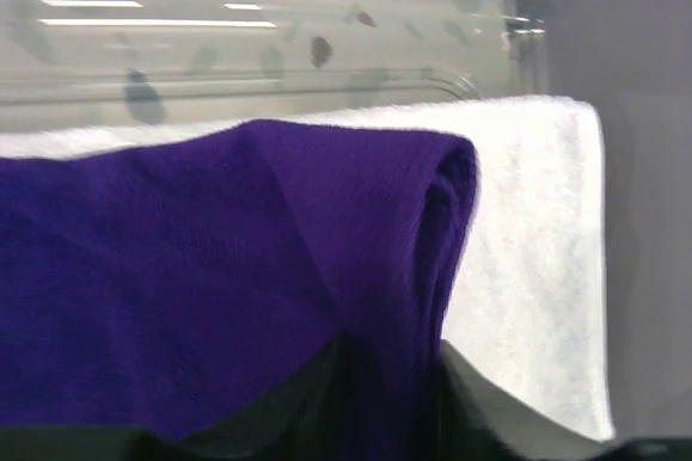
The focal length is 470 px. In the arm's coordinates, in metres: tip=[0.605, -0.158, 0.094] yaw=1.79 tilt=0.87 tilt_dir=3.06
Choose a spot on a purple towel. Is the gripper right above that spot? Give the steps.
Purple towel: pixel (179, 274)
Where the gripper would land: (387, 350)
Error right in the image ≈ -0.063 m
Error up in the image ≈ 0.024 m
Image right, in the arm's axes = (cos(yaw), sin(yaw)) = (cos(1.79), sin(1.79)) = (-0.217, 0.976)
Image up, in the arm's axes = (-sin(yaw), cos(yaw)) = (-0.976, -0.217)
Move = error right × image right + error up × image up = -0.063 × (-0.217, 0.976) + 0.024 × (-0.976, -0.217) = (-0.010, -0.067) m
New position = tip + move = (0.605, -0.158) + (-0.010, -0.067) = (0.595, -0.225) m
Length of the move = √((-0.010)² + (-0.067)²) = 0.068 m
Lined up (within 0.02 m)? 0.068 ≥ 0.02, so no
